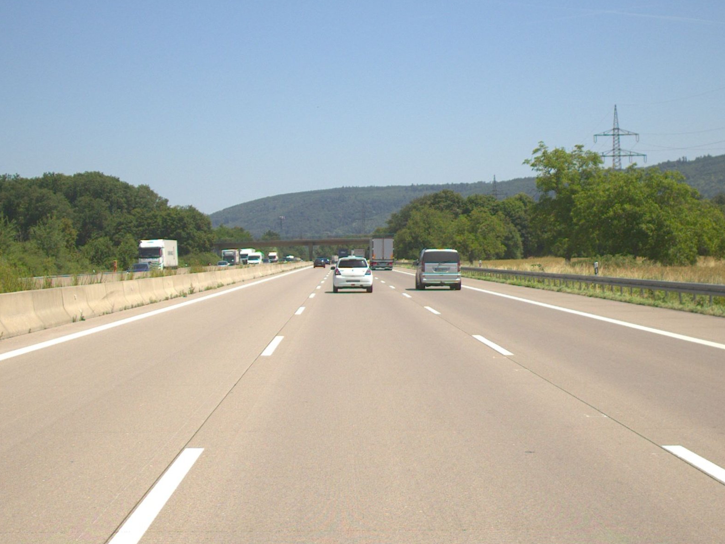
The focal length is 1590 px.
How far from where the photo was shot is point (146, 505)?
9.87 metres

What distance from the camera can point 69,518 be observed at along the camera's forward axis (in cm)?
926

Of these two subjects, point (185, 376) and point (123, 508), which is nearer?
point (123, 508)

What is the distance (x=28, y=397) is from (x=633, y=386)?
684 cm

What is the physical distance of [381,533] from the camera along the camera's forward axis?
8.75m

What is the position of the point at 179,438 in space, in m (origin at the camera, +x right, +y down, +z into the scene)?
(-1.53, 1.38, 13.34)

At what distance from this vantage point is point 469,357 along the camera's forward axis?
23.5m

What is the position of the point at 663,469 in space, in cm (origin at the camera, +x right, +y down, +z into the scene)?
(217, 141, 1142)

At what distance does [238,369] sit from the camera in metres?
21.1

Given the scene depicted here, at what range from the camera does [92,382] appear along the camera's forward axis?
19167 millimetres

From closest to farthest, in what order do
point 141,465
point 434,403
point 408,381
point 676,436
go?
point 141,465, point 676,436, point 434,403, point 408,381

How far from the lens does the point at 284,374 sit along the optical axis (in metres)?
20.3

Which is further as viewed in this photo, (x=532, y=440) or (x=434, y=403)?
(x=434, y=403)

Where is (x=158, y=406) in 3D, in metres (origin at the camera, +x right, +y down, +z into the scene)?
(-2.07, 1.35, 16.10)

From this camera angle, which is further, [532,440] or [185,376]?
[185,376]

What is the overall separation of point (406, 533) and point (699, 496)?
2.29 metres

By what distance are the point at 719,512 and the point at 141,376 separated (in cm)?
1175

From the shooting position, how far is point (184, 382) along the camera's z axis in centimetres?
1923

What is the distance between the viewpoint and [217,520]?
932 centimetres

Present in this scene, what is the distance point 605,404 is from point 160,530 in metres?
8.13

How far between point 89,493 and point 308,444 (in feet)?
10.0

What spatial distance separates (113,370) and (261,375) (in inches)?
88.2

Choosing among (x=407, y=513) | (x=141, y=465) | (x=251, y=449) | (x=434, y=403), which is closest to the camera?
(x=407, y=513)
